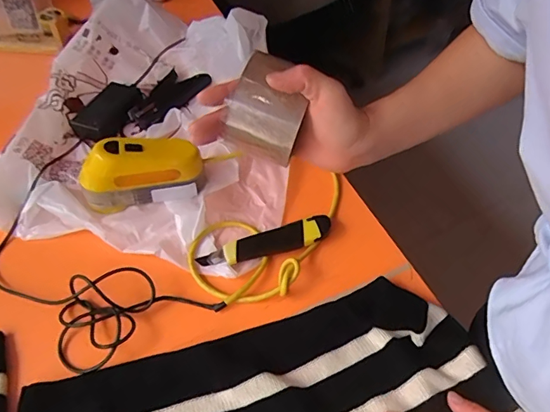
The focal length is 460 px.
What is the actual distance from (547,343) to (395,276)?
0.694 ft

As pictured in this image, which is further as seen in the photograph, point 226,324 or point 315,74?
point 226,324

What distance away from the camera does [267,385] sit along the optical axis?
470 mm

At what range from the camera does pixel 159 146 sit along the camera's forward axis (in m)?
0.624

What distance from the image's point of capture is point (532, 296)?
40.3 centimetres

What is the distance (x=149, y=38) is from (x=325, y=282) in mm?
585

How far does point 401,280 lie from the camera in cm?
56.6

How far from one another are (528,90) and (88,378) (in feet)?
1.624

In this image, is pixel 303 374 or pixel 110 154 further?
pixel 110 154

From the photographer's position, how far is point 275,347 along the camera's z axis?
1.677 ft

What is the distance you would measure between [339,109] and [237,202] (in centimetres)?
31.7

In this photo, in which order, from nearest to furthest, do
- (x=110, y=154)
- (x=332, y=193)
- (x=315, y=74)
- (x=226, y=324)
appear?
(x=315, y=74) < (x=226, y=324) < (x=110, y=154) < (x=332, y=193)

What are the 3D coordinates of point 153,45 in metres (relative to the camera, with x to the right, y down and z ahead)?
(-0.223, -0.297, 0.872)

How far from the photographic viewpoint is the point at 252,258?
58.2cm

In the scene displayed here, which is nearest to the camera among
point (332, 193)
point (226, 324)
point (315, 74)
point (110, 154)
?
point (315, 74)

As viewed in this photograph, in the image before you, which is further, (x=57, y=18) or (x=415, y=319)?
(x=57, y=18)

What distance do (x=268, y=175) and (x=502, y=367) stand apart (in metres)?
0.393

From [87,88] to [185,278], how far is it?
0.421 metres

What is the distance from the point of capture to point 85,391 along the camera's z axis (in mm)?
489

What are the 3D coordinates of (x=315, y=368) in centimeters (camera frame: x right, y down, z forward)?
(4.4, 17.5, 49.2)

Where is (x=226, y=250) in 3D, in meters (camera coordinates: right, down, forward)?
(-0.060, 0.056, 0.582)

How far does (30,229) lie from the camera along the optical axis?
62.6 centimetres

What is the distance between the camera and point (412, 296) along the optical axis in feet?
1.709
